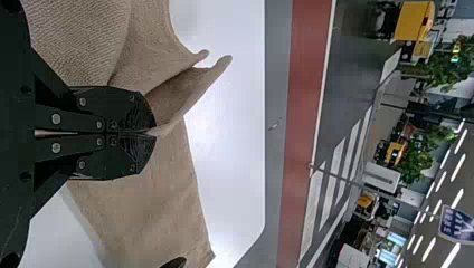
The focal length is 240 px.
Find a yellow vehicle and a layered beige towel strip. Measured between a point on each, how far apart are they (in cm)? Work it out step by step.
Yellow vehicle: at (417, 13), depth ≈ 354.9 cm
Layered beige towel strip: at (105, 41), depth ≈ 24.2 cm
Gap in the image plane ≈ 326.7 cm
Depth gap = 354.9 - 24.2 = 330.7 cm
Total distance = sqrt(gap in the image plane^2 + depth gap^2) = sqrt(326.7^2 + 330.7^2) = 464.9 cm
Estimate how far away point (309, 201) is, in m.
4.117
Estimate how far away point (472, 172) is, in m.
7.260
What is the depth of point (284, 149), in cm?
272.7
